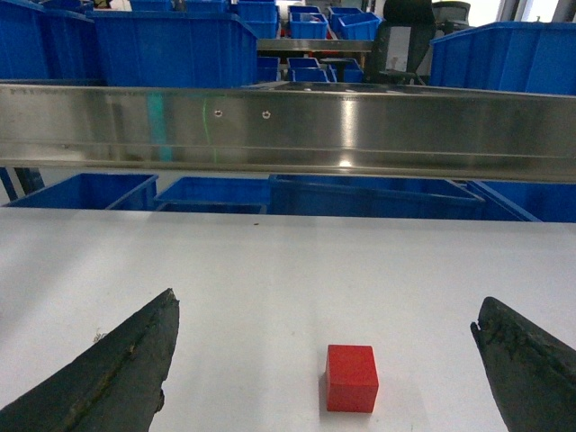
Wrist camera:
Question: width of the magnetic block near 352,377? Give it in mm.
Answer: 38

